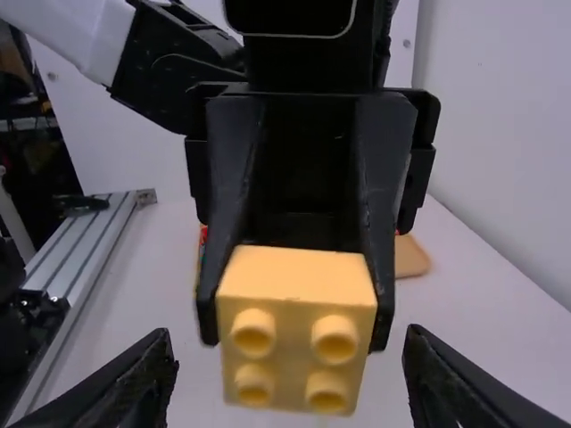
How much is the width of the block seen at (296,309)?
3.0 centimeters

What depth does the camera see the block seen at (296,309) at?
6.6 centimeters

